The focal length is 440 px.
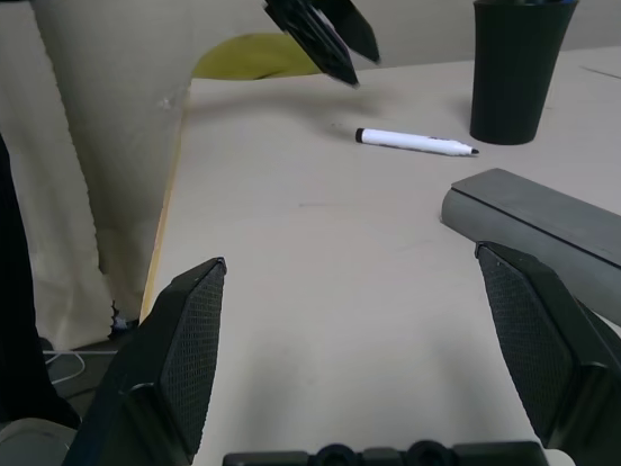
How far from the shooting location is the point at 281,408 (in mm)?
171

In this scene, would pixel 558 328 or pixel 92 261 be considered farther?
pixel 92 261

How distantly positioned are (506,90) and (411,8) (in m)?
0.654

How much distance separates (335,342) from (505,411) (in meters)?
0.076

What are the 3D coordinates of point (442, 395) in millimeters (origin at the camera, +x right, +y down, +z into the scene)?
(54, 67, 177)

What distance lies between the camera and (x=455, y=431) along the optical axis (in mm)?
163

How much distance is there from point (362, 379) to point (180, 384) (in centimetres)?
11.1

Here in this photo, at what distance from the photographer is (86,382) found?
42.27 inches

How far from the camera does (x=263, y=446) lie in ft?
0.516

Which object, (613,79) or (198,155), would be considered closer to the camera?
(198,155)

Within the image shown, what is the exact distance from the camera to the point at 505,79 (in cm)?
36.3

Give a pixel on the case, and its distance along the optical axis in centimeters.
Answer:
[574, 251], 22.4 centimeters

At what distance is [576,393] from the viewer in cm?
7.9

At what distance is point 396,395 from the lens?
0.177 metres

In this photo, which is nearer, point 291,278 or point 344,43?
point 291,278

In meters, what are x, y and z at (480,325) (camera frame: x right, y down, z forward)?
(0.083, 0.045, 0.212)

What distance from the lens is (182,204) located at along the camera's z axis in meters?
0.322

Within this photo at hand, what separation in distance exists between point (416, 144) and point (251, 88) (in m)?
0.290
